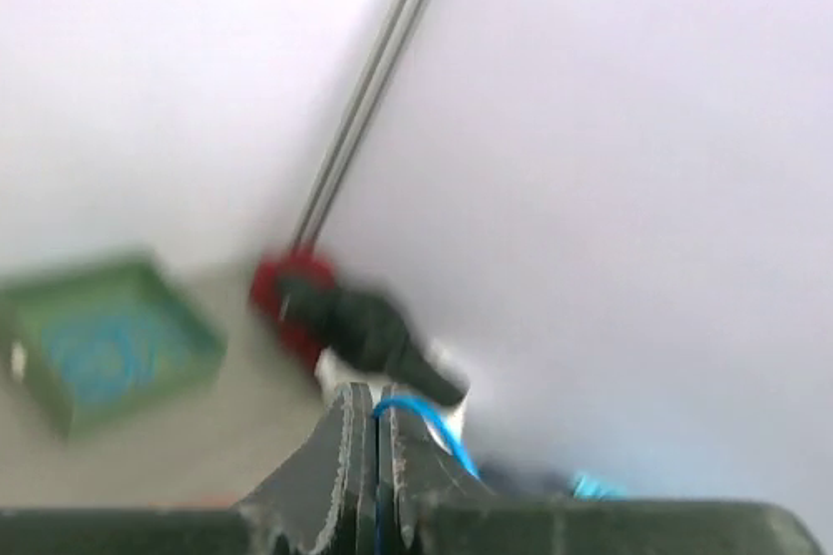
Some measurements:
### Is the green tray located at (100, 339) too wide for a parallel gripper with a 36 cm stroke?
No

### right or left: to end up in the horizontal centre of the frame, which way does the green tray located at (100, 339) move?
Right

